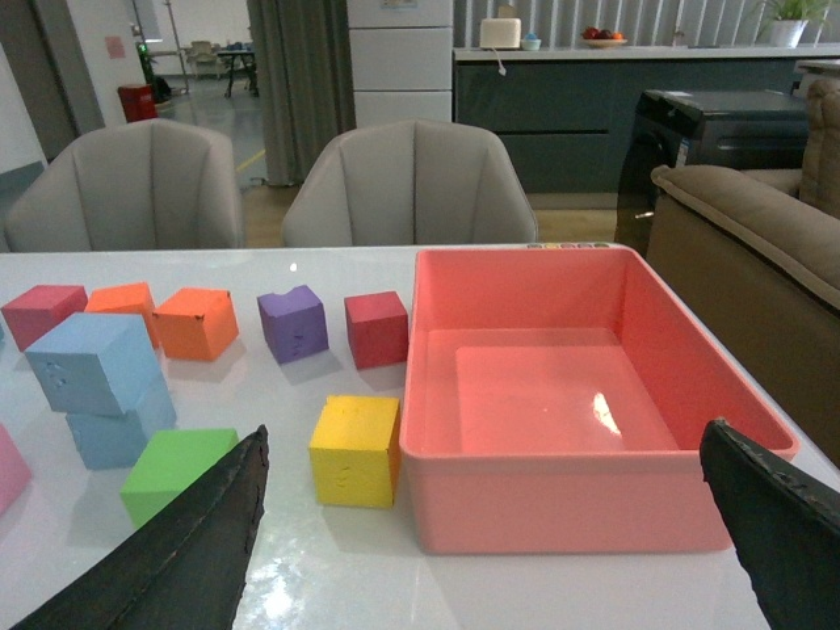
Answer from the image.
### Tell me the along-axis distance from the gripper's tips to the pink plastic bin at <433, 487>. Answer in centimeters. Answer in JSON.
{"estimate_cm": 15.8}

